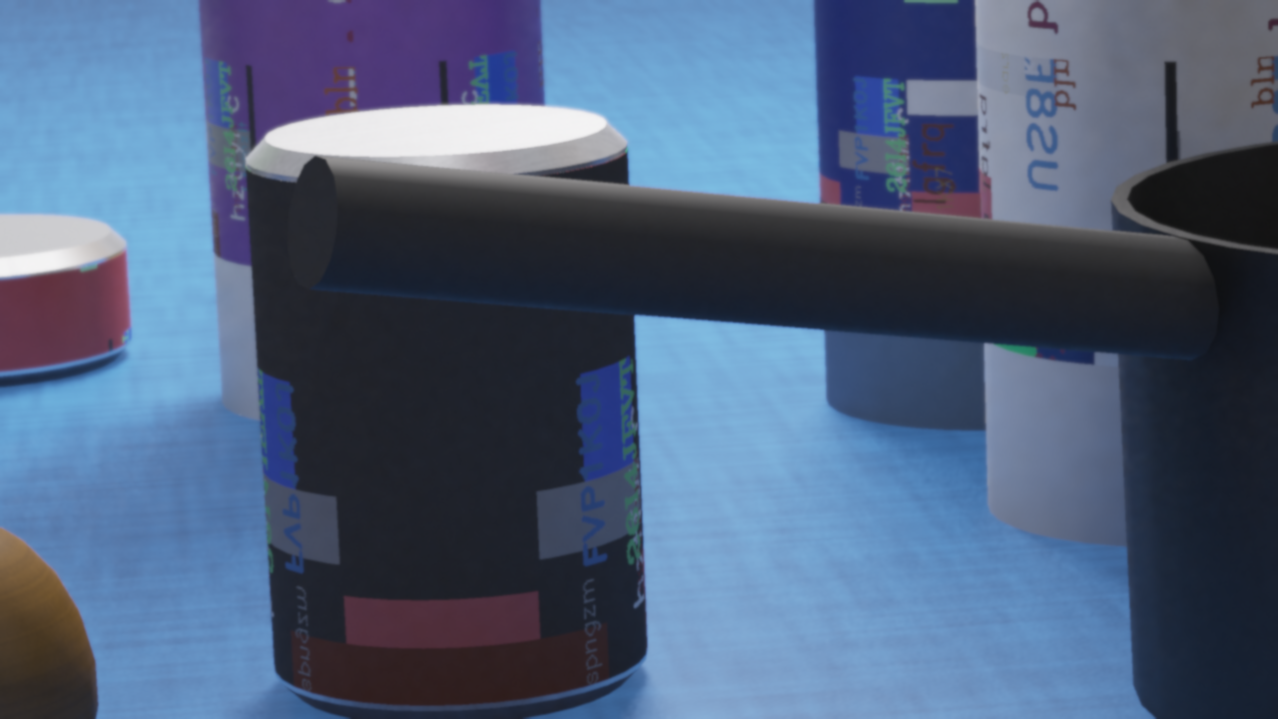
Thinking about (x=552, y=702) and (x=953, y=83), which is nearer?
(x=552, y=702)

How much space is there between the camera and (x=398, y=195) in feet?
2.350

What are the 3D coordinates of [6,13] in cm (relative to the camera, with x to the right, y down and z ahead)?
(-29.6, -16.2, 206.2)

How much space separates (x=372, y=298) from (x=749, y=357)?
14.57 inches

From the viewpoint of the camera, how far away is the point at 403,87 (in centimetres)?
110.0

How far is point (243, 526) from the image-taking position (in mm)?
1013

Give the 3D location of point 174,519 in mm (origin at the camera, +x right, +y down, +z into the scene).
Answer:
(-108, 37, 1023)

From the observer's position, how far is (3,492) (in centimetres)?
105.8

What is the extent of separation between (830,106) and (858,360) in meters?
0.064

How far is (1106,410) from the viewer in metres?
0.957

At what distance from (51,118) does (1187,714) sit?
96.1 centimetres

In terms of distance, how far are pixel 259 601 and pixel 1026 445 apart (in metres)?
0.173

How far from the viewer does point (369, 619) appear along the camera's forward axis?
2.750 feet

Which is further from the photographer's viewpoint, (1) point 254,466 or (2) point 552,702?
(1) point 254,466

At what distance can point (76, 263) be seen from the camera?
3.895 feet

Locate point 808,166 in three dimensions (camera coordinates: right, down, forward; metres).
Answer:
(0.058, -0.066, 1.510)

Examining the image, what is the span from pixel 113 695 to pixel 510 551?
9.4 cm

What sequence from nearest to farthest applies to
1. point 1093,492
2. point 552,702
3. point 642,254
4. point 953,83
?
point 642,254 → point 552,702 → point 1093,492 → point 953,83

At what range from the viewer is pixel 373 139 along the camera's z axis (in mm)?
845

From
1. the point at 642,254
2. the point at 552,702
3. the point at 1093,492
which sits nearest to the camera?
the point at 642,254

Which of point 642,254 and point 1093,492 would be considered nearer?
point 642,254

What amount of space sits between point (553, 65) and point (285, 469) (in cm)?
96.5

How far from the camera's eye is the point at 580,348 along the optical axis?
0.836m
